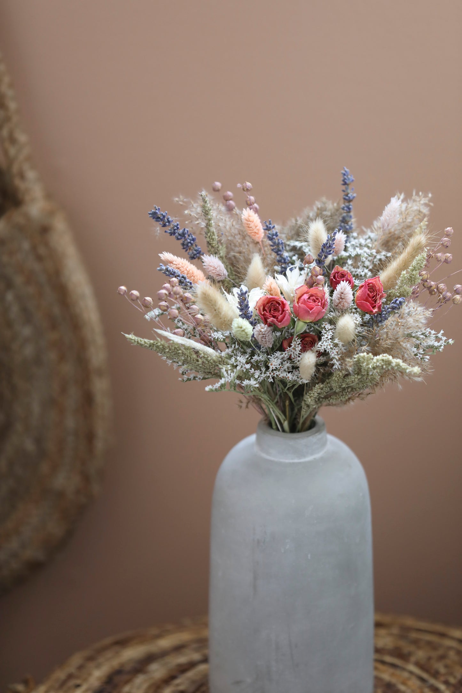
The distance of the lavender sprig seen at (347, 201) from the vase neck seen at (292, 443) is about 21.3 centimetres.
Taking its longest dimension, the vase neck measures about 6.1 centimetres.
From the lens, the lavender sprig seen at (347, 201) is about 85.8 centimetres away.
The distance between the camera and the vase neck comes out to 86.0 centimetres.
